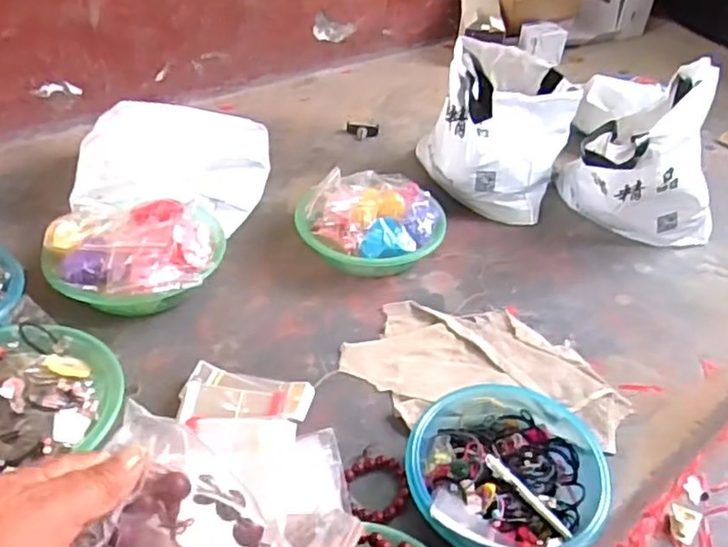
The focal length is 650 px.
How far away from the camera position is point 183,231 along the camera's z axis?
939mm

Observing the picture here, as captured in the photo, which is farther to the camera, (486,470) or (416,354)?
(416,354)

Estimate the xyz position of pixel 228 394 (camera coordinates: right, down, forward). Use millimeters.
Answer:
(-166, 149, 818)

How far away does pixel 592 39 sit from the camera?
1.983 m

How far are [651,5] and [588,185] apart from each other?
128.2 cm

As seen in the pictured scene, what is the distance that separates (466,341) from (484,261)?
0.703 ft

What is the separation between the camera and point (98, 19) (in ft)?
4.165

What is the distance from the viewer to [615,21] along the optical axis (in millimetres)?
2041

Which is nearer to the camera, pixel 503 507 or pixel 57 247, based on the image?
pixel 503 507

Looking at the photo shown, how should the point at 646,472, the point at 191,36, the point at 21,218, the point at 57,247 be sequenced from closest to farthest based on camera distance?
1. the point at 646,472
2. the point at 57,247
3. the point at 21,218
4. the point at 191,36

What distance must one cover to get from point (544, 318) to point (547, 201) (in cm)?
34.1

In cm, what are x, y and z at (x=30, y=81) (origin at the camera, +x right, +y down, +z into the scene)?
(-60.8, -35.2, 125.7)

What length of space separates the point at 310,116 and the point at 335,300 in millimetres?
616

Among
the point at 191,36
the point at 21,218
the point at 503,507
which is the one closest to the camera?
the point at 503,507

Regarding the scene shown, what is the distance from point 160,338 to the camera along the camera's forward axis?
0.932 meters

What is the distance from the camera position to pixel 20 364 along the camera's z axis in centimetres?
78.3

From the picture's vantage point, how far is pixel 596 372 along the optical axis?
914 millimetres

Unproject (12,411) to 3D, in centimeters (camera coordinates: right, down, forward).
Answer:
(-38.5, 15.3, 75.3)

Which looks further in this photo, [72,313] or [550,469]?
[72,313]

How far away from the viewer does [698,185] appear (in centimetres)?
113.1

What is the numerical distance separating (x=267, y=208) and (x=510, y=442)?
62.9 cm

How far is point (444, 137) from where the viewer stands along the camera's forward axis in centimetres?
118.0

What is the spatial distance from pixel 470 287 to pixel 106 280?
53.9 cm
